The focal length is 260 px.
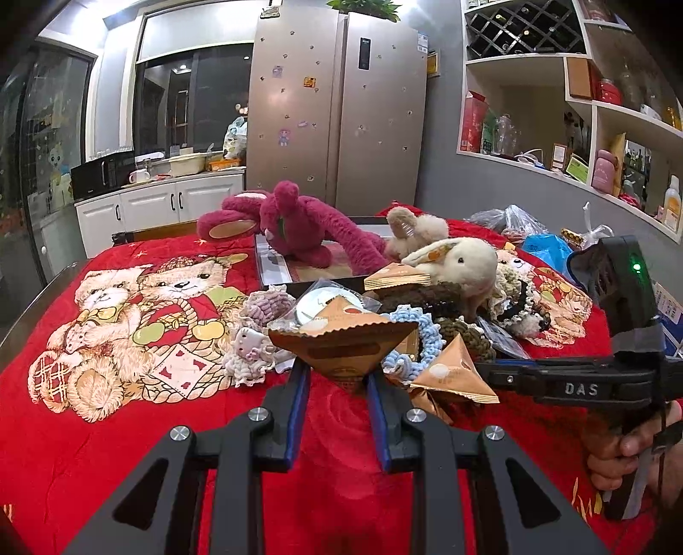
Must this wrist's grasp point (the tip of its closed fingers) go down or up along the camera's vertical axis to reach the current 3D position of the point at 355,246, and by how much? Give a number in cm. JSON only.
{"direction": "up", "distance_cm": 8.5}

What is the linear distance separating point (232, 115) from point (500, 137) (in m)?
1.79

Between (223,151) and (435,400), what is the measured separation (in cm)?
185.5

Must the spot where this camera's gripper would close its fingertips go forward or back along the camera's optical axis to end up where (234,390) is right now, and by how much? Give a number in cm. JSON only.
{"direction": "forward", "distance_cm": 4.7}

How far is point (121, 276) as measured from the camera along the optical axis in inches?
11.90

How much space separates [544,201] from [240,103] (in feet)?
6.62

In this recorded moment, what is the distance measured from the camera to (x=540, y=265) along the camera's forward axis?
41.2cm

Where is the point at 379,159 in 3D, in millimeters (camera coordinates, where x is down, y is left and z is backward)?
(-686, -220, -1193)

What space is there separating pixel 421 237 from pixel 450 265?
0.14 meters

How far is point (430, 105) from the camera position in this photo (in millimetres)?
1098

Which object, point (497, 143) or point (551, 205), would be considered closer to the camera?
point (551, 205)

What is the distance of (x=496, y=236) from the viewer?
54.8 cm

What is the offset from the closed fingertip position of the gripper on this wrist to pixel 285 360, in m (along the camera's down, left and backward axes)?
(0.018, 0.040, -0.073)

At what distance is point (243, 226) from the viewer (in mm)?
343

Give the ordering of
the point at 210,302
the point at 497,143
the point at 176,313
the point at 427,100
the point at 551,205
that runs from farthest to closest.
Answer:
the point at 427,100, the point at 497,143, the point at 551,205, the point at 210,302, the point at 176,313

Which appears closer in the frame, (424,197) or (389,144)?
(389,144)

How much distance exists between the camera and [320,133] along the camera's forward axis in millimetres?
1065

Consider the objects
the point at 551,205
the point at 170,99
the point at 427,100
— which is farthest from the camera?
the point at 170,99

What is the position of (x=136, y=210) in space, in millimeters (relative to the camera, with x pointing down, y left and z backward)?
(-550, 1299, -1280)

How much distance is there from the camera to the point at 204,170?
59.15 inches

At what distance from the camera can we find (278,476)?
0.13 meters

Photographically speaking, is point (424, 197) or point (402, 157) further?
point (424, 197)

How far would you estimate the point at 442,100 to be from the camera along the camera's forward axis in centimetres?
100.6

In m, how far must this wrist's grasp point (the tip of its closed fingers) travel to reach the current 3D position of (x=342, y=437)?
0.06

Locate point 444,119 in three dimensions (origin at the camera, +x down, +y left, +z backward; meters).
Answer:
(-0.900, -0.556, -1.041)

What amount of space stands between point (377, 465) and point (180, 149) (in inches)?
78.56

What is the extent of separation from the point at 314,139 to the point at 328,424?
1.23 m
